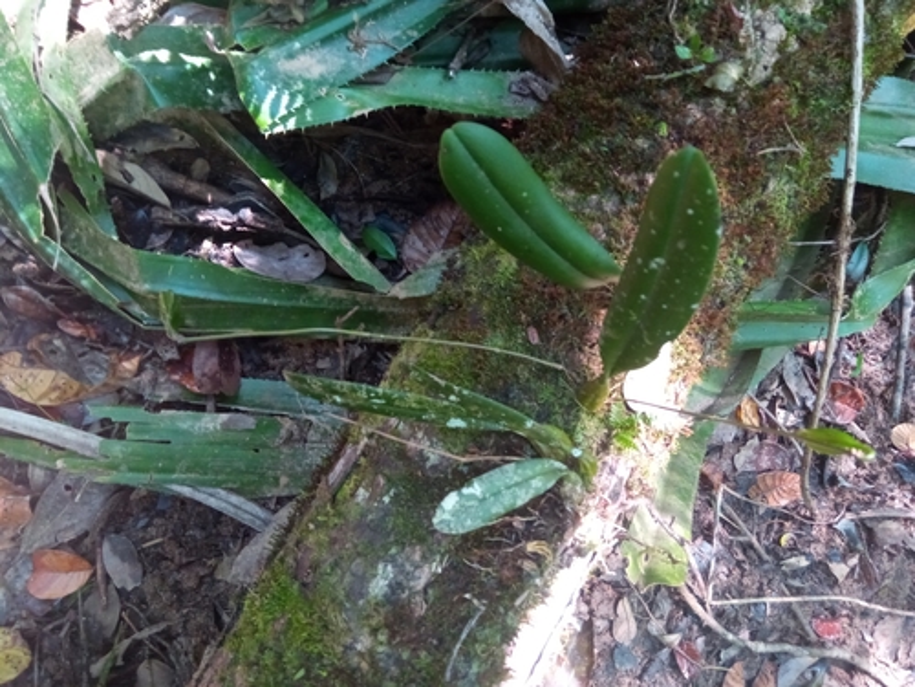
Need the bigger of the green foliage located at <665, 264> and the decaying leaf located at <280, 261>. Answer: green foliage
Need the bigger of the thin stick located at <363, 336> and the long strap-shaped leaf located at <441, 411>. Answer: thin stick
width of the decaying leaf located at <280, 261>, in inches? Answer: 1
